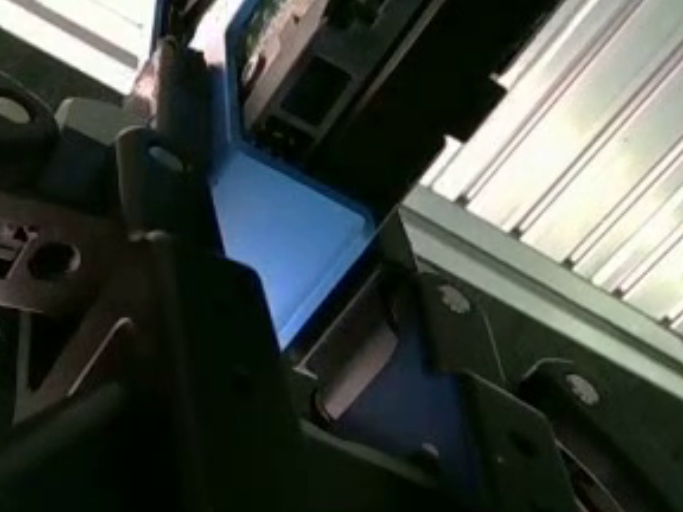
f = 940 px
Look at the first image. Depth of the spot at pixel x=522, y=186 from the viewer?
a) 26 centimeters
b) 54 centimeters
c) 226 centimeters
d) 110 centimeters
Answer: b)
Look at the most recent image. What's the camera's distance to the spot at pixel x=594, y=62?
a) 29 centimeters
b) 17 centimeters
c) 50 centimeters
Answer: c)
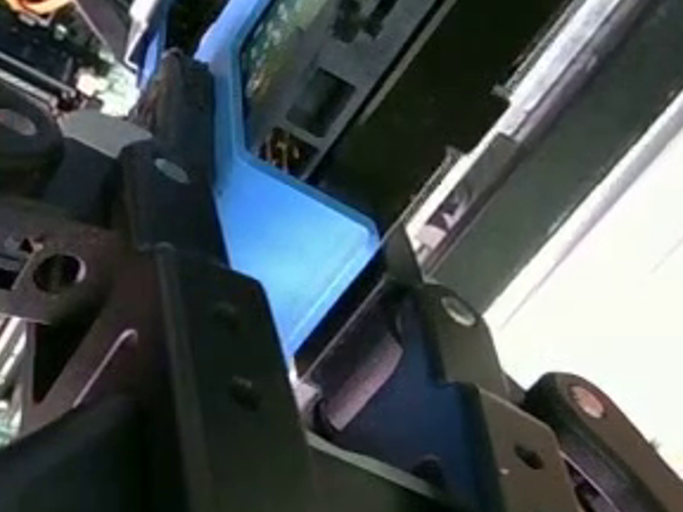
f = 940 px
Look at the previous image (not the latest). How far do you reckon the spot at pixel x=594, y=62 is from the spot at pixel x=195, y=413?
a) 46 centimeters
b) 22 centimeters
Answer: a)
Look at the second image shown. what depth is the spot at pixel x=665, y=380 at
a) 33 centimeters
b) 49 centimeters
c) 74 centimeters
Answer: b)
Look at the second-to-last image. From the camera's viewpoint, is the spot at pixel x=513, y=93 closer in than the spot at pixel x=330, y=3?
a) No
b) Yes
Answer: a)
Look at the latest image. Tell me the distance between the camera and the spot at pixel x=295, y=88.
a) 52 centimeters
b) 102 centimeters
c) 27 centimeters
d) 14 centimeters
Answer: d)
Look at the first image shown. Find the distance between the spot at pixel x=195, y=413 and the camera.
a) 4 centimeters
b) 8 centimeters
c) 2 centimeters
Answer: b)
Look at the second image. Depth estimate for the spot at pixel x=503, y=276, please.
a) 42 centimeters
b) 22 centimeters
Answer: b)
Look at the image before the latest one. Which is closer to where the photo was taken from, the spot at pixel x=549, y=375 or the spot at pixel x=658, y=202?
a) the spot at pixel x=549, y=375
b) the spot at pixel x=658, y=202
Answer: a)
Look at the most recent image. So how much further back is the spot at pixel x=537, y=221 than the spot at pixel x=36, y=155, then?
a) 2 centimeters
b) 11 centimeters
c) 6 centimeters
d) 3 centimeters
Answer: b)
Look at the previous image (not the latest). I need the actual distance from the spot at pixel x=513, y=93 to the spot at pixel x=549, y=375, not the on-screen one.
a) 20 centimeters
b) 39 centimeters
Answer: b)
